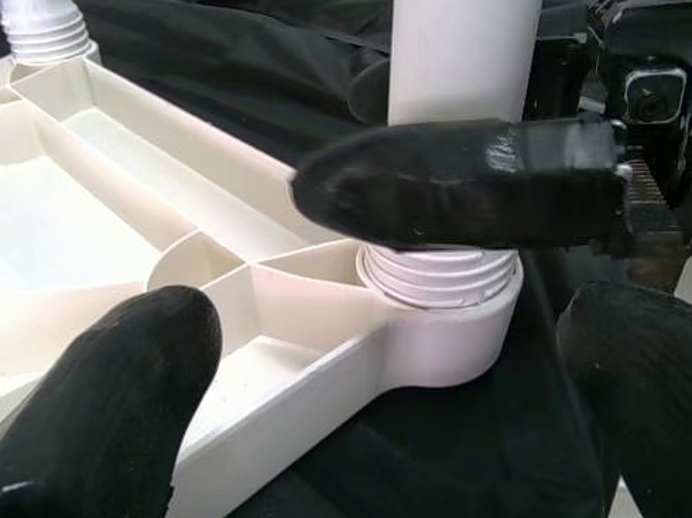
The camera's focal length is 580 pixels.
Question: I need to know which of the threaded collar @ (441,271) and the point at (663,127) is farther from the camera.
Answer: threaded collar @ (441,271)

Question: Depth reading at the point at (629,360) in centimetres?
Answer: 7.9

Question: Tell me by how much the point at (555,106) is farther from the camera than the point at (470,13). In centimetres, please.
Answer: 2.2

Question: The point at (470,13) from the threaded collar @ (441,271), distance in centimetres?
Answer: 6.7

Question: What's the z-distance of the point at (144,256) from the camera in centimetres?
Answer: 22.1

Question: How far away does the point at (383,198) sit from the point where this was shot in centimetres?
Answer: 12.4

